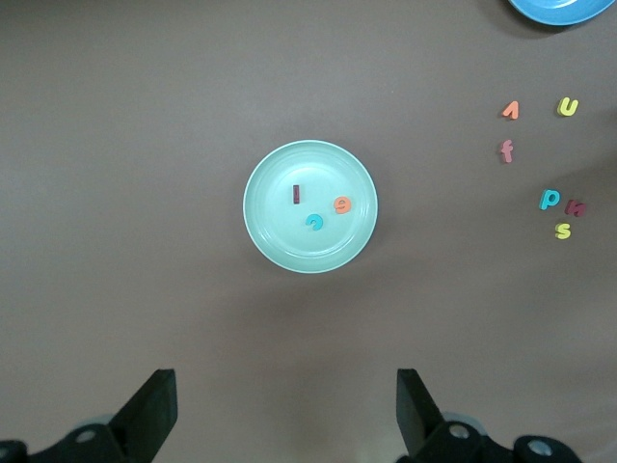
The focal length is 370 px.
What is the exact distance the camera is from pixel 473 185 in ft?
1.879

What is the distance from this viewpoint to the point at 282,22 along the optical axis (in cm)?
52.5

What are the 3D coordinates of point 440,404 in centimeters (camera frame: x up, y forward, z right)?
(-29.3, 64.4, 22.3)

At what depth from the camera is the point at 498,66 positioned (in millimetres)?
541

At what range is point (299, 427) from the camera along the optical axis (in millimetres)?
648

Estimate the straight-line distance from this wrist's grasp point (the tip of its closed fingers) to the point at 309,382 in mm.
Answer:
503

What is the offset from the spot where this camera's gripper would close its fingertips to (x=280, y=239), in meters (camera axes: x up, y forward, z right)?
(0.056, 0.411, -0.038)

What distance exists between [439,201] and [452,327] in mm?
212

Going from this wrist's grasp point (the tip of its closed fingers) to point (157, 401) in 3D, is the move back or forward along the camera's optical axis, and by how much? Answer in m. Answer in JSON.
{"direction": "back", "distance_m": 0.033}

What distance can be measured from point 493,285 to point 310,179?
0.341 metres

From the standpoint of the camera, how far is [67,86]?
0.536 metres

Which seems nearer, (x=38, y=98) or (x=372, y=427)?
(x=38, y=98)

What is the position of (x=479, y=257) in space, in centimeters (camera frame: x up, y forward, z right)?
(-3.4, 59.5, 26.8)

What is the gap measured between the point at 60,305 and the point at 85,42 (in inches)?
15.82

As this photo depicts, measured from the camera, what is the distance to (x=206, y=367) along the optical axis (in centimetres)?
62.3

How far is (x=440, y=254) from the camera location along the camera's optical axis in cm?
59.3

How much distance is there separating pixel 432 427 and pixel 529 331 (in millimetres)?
613

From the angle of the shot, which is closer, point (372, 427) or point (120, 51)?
point (120, 51)

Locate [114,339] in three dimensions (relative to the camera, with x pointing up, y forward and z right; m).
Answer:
(-0.170, 0.611, -0.325)

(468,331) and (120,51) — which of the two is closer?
(120,51)

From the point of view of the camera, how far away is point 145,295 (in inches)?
23.52

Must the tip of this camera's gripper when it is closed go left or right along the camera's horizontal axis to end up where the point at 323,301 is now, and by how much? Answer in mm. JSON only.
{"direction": "right", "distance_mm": 29}

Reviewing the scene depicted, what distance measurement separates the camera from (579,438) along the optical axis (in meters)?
0.662

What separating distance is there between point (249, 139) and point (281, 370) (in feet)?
1.243

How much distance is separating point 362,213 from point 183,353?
373 millimetres
